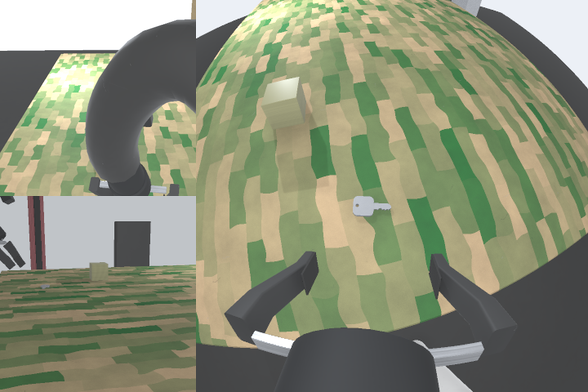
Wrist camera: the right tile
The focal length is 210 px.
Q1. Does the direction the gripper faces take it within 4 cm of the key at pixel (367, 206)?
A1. yes

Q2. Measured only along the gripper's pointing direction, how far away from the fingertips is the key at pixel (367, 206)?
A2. Roughly 9 cm ahead of the tips.

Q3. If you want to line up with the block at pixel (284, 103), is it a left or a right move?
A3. My answer: left.

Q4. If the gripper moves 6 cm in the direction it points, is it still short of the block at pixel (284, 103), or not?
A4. yes

